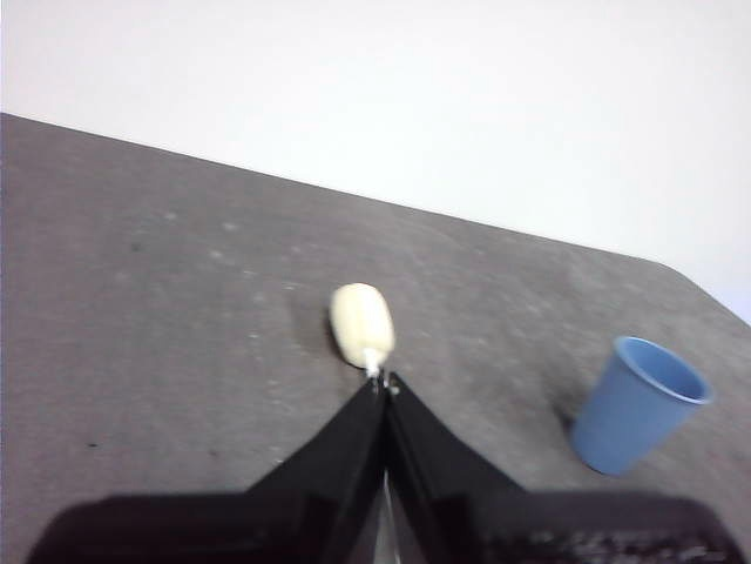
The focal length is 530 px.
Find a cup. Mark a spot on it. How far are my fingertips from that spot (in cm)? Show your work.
Where the fingertips would meet: at (388, 410), depth ≈ 12.3 cm
Cup: at (640, 403), depth ≈ 44.5 cm
Ahead = object depth - fingertip depth = 44.5 - 12.3 = 32.2 cm
Right of the fingertips ≈ 21.2 cm
Down from the fingertips ≈ 7.1 cm
Distance = √(ahead² + right² + down²) = √(32.2² + 21.2² + 7.1²) = 39.2 cm
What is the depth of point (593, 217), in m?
1.011
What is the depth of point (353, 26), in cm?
70.3
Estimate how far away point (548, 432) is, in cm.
50.0
